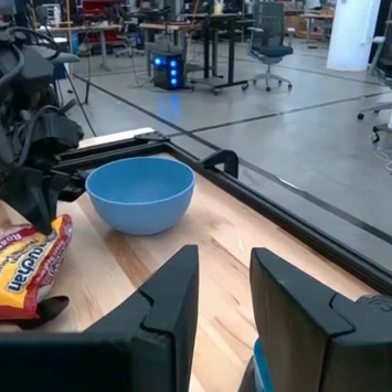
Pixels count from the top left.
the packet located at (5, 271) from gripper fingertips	329 millimetres
